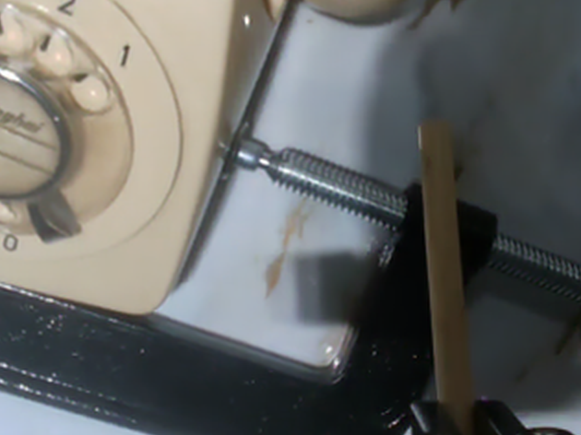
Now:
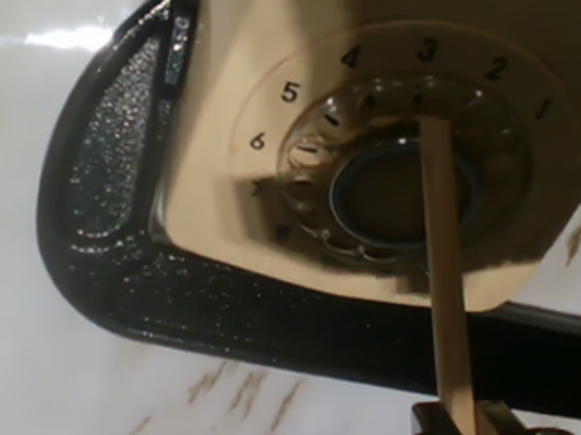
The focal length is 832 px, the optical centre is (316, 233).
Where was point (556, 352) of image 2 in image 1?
[246, 388]
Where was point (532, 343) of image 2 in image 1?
[220, 374]
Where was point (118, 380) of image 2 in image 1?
out of view
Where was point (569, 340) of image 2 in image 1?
[260, 375]
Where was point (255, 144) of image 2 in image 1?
out of view
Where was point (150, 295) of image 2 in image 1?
out of view
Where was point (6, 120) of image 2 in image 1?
out of view
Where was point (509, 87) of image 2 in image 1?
[85, 25]
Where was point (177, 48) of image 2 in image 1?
out of view
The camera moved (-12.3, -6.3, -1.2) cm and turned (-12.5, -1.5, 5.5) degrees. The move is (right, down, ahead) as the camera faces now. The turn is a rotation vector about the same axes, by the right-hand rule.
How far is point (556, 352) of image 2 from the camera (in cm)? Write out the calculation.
Same point in image 1: (246, 388)
Lens distortion: small
Without the rotation = (246, 388) rotated by (12.5, 1.5, -5.5) degrees = (275, 210)
Shift in x = 275 - 556 = -281 px
Pixels from centre = 275 - 316 = -41 px
Depth = (focal length * move right - pixels from centre * move ahead) / shift = (832 * (-12.3) - (-41) * (-1.2)) / (-281) = (-10233.6 - 49.2) / (-281) = -10282.8 / (-281) = 36.6 cm
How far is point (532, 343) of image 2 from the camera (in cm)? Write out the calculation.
Same point in image 1: (220, 374)
Lens distortion: small
Without the rotation = (220, 374) rotated by (12.5, 1.5, -5.5) degrees = (248, 199)
Shift in x = 248 - 532 = -284 px
Pixels from centre = 248 - 316 = -68 px
Depth = (focal length * move right - pixels from centre * move ahead) / shift = (832 * (-12.3) - (-68) * (-1.2)) / (-284) = (-10233.6 - 81.6) / (-284) = -10315.2 / (-284) = 36.3 cm
